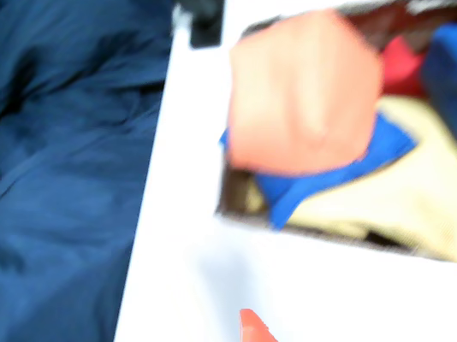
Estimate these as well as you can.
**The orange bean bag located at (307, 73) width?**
Approx. 6.9cm

